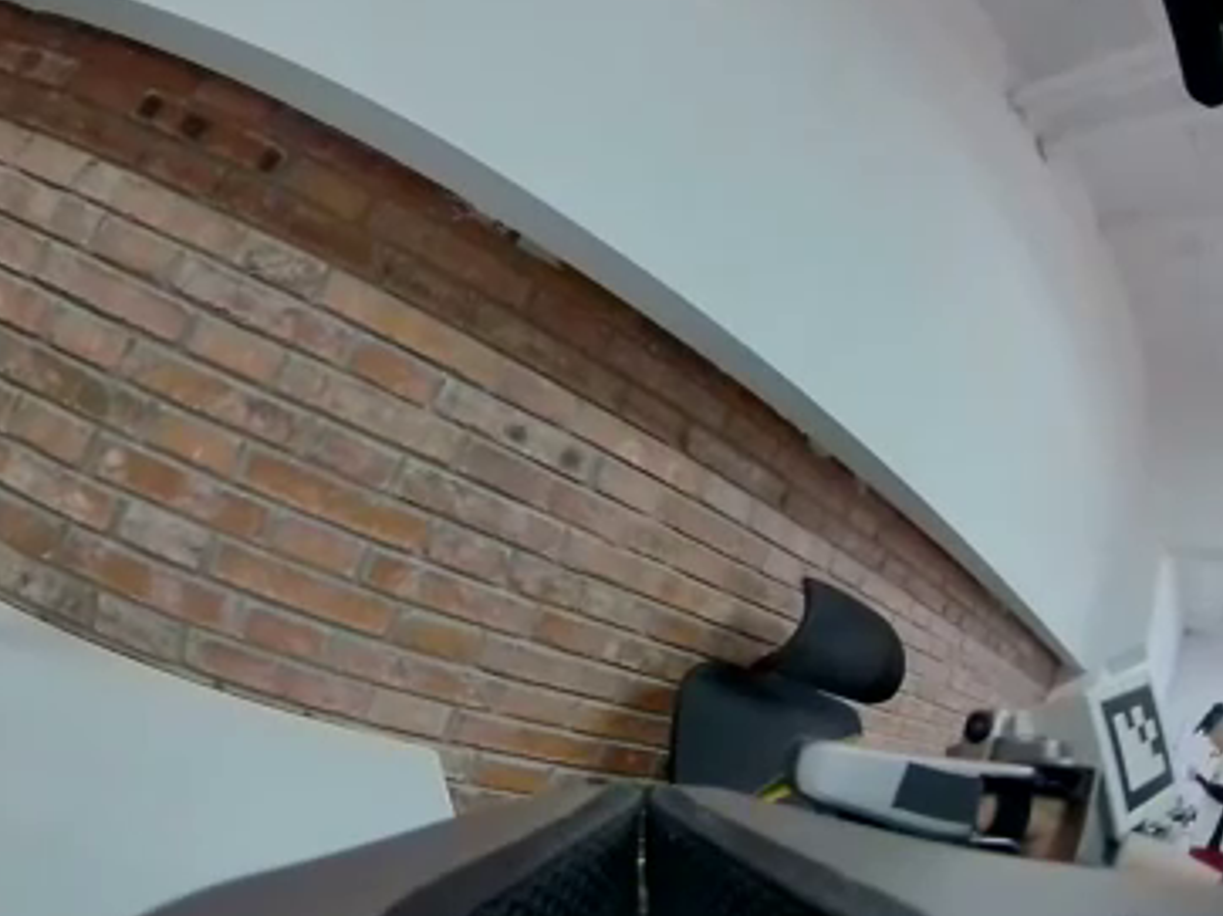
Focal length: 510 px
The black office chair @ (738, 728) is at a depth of 31 inches.
